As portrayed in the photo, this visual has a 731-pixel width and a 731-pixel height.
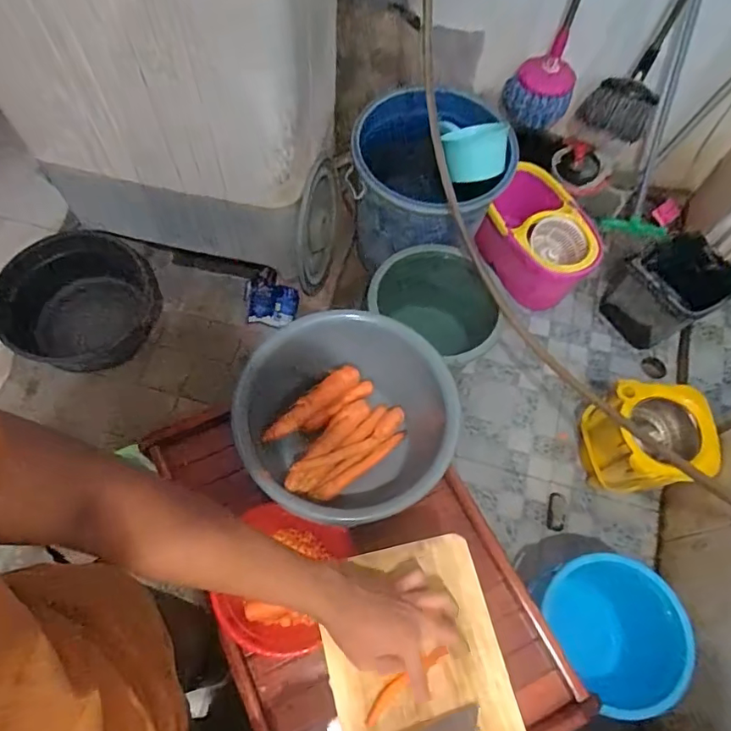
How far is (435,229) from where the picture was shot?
1405 mm

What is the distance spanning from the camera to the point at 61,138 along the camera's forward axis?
113.6cm

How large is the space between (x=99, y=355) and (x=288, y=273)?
0.575 meters

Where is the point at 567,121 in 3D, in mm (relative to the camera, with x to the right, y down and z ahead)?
(610, -727, 1663)

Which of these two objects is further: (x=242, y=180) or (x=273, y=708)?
(x=242, y=180)

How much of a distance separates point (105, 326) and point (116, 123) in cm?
53.1

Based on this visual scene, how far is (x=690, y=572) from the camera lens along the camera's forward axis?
1.206m

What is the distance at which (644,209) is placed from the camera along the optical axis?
5.913ft

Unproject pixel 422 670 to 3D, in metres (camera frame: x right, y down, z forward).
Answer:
(0.057, 0.315, 0.496)

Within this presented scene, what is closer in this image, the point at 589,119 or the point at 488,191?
the point at 488,191

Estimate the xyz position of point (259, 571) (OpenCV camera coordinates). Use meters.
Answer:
(-0.090, 0.175, 0.410)

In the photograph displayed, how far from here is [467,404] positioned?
5.045 ft

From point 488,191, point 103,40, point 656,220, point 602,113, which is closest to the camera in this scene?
point 103,40

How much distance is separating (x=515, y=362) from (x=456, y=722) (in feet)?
4.222

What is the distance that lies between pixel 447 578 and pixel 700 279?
4.515ft

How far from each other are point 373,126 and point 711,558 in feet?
4.593

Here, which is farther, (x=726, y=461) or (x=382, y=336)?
(x=726, y=461)

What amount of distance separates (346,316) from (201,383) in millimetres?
943

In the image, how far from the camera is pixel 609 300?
1611 millimetres

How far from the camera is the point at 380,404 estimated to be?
2.828 feet

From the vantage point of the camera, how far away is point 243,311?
5.248 feet

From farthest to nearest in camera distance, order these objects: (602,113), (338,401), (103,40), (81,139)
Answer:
1. (602,113)
2. (81,139)
3. (103,40)
4. (338,401)

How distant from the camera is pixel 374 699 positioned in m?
0.487
